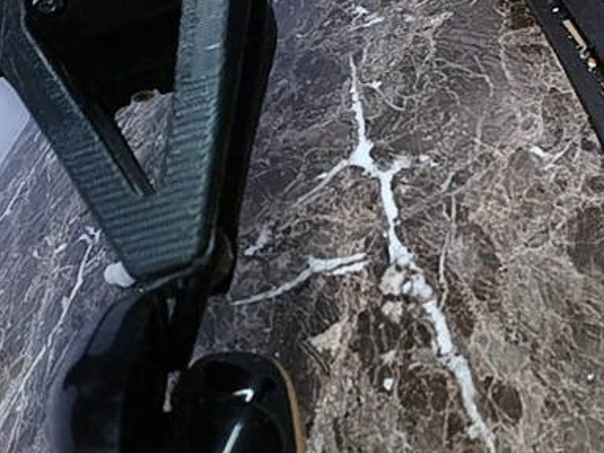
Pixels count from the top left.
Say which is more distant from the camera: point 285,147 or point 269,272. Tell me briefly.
point 285,147
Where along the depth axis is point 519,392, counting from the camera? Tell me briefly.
That's 16.0cm.
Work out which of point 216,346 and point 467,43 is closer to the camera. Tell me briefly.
Point 216,346 is the nearer one.
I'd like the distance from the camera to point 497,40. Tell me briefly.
Looks like 27.3cm.
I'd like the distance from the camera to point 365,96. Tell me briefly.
30.7cm from the camera.
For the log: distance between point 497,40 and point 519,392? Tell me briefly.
approx 19.4cm
